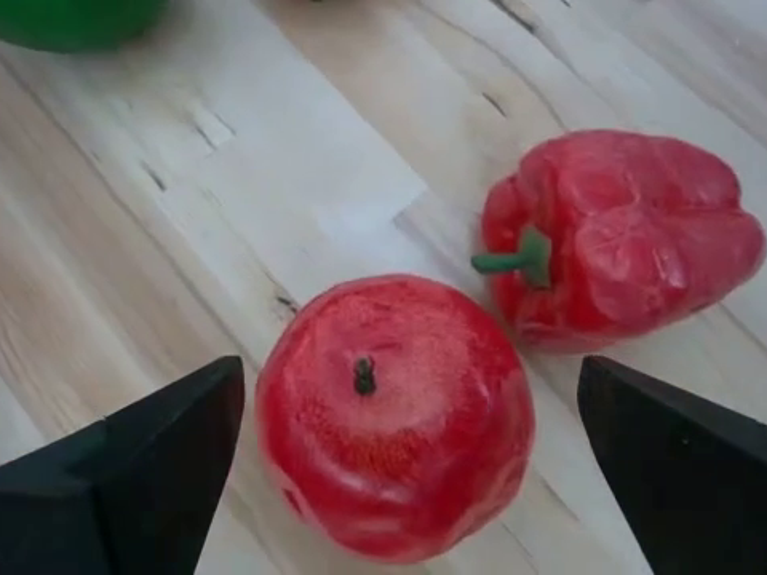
Prompt: From this view, does the small red fruit at (397, 406) appear wider than 10 centimetres? (Y/N)
Response: N

Prompt: In terms of the image's left and right, which way does the red pepper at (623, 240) go to reach the small red fruit at (397, 406)?
Response: left

Prompt: Image-space vertical direction needed to move the red pepper onto the small red fruit at (397, 406): up or down?
Response: down

